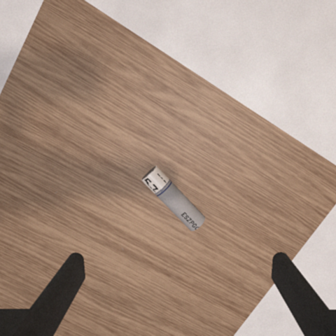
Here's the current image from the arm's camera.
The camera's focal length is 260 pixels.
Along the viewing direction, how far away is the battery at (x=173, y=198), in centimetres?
22.6
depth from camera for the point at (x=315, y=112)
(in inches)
9.0
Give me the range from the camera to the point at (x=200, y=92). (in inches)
8.8
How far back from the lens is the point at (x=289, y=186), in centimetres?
24.3
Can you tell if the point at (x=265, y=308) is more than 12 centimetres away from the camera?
yes
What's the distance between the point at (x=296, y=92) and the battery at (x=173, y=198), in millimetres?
139
